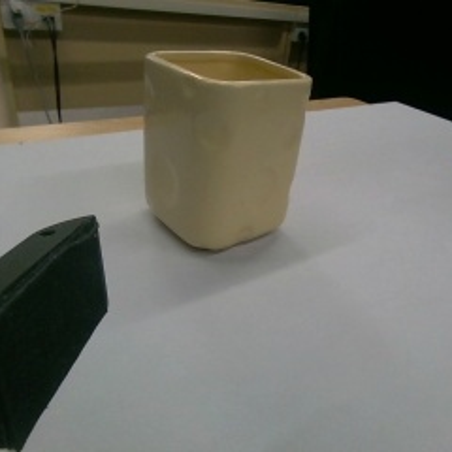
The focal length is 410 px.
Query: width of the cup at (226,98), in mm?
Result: Around 101 mm, I'd say.
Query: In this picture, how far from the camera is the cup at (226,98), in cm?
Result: Somewhere near 21.2 cm.
